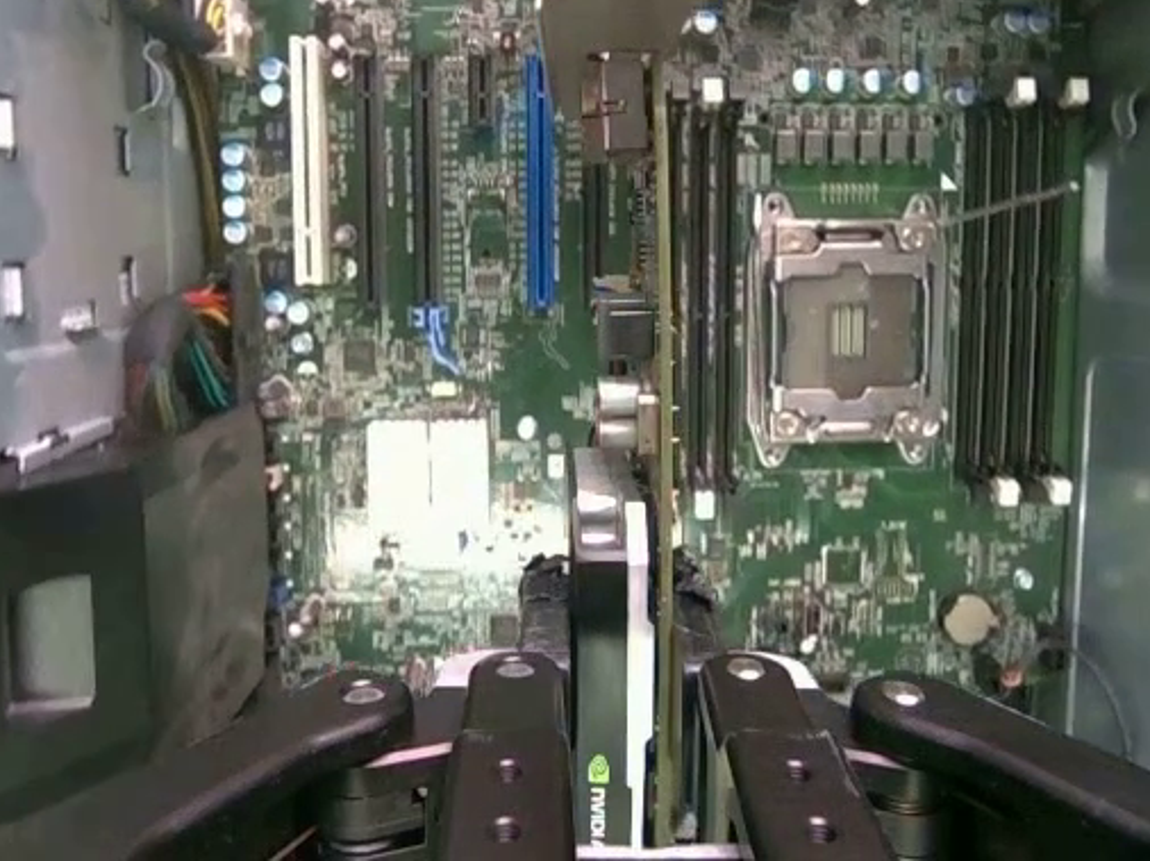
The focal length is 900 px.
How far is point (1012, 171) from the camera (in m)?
0.334
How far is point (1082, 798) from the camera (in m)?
0.081
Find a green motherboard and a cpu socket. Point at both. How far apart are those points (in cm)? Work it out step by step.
Green motherboard: pixel (842, 82), depth ~ 32.3 cm
Cpu socket: pixel (842, 294), depth ~ 33.4 cm
Gap across the image ~ 7.6 cm
Depth gap = 33.4 - 32.3 = 1.1 cm
Distance = sqrt(gap across the image**2 + depth gap**2) = sqrt(7.6**2 + 1.1**2) = 7.7 cm
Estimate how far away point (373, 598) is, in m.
0.337
